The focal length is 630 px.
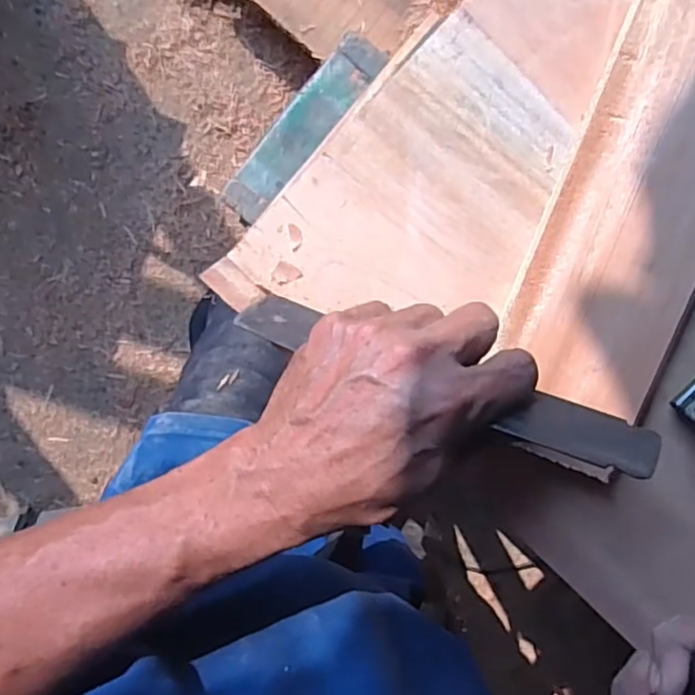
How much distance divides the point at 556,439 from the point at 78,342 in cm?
119.1

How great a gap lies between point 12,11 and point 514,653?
1.601m

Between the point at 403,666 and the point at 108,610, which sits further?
the point at 403,666

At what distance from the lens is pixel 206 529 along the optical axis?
0.254 meters

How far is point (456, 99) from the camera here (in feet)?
1.079

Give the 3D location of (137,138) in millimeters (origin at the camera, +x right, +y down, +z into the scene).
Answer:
(-390, -391, 1227)

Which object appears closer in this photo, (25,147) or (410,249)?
(410,249)

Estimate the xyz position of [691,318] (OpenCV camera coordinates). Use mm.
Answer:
(188, -15, 332)

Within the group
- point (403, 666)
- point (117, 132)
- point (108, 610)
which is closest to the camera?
point (108, 610)

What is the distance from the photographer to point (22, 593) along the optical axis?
0.256 m

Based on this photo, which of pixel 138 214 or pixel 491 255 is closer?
pixel 491 255

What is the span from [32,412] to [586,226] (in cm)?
124.4

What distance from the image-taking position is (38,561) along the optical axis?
259mm

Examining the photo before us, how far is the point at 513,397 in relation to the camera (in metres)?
0.254

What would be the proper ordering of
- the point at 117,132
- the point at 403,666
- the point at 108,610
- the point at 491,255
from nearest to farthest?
the point at 108,610 < the point at 403,666 < the point at 491,255 < the point at 117,132

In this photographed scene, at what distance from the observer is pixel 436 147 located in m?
0.331

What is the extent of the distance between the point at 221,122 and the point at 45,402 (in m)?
0.651

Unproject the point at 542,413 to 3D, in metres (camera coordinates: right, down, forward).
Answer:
(0.084, 0.028, 0.262)

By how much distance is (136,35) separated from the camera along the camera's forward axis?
120.2 centimetres

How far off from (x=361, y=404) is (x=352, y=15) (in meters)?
0.998

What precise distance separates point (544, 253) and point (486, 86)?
93 mm

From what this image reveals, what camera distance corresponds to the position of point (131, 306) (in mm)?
1271

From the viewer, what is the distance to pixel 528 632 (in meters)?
1.333
